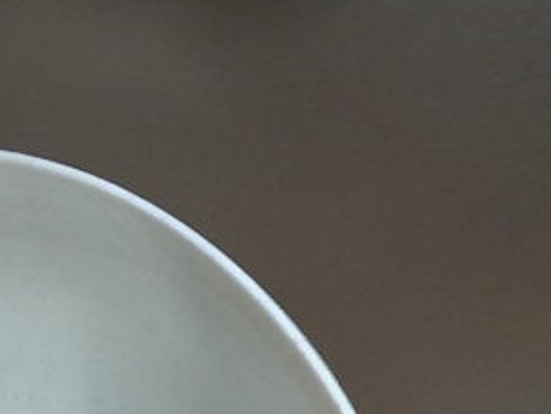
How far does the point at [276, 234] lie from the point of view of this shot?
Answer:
22.3 cm
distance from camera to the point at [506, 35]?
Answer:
21.0 cm
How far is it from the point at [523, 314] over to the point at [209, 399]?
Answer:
7.5 cm
